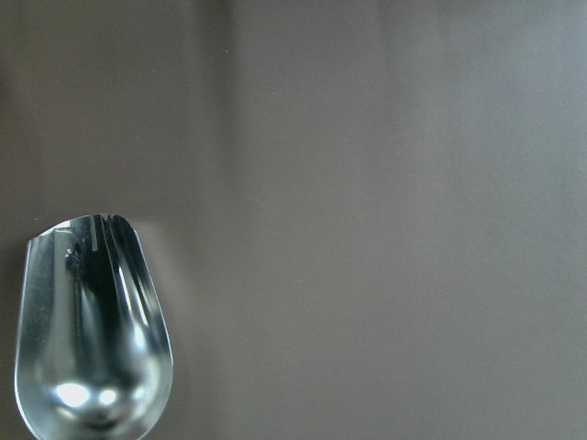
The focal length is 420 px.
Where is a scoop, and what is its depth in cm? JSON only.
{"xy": [94, 367], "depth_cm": 26.8}
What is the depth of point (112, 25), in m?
0.279
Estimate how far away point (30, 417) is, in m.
0.251
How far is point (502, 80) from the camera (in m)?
0.293
